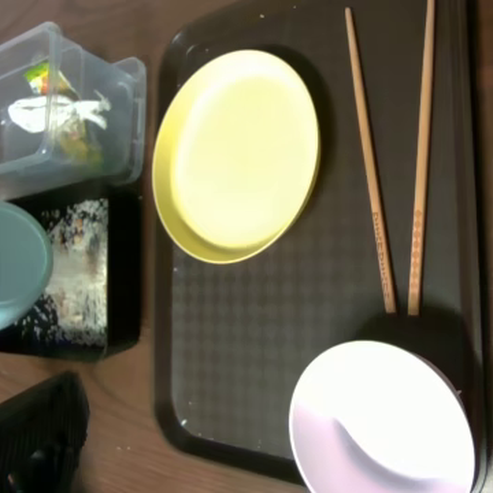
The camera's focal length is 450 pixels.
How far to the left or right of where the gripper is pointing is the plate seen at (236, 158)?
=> Roughly 57 millimeters to the left for the plate seen at (236, 158).
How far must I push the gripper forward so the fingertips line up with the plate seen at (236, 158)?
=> The plate seen at (236, 158) is 323 millimeters ahead.
